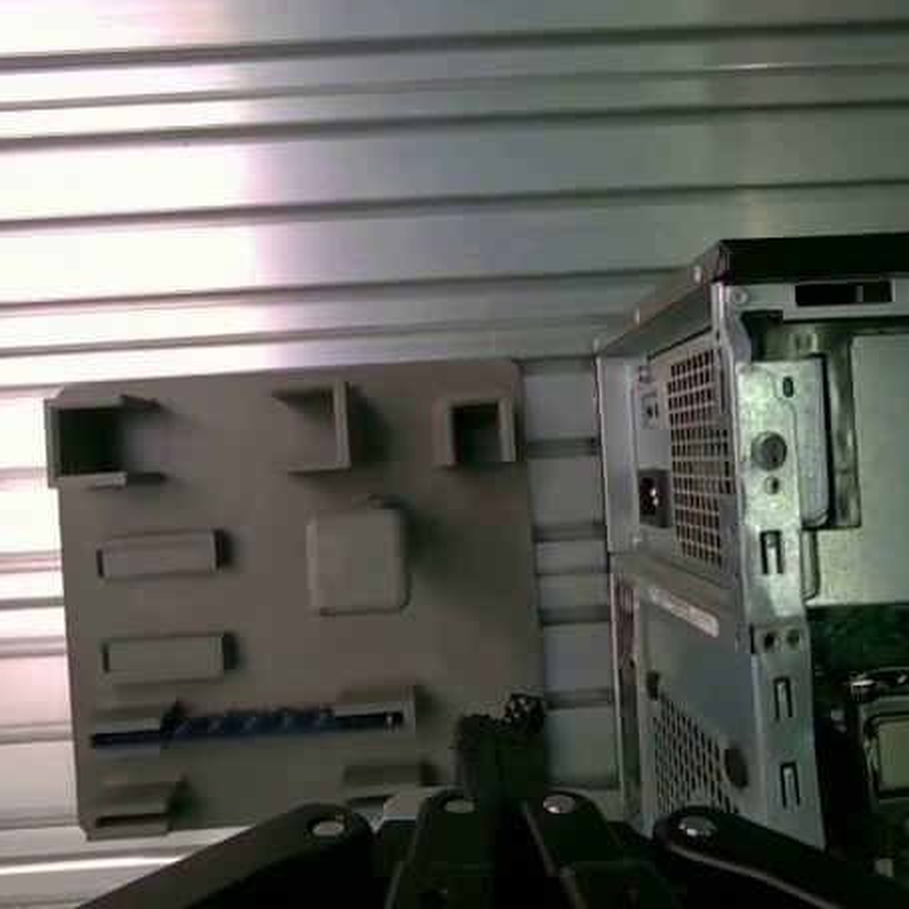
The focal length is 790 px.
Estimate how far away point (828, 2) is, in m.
0.389
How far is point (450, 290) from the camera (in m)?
0.380
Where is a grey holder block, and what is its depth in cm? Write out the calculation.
Pixel: (476, 434)
Opposite edges: (434, 430), (514, 430)
Apparent size = 514 − 434 = 80 px
Actual size ≈ 3.4 cm
Distance from the camera = focal length × actual size / apparent size = 790 × 3.4 / 80 = 33.6 cm
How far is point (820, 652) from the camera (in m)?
0.360
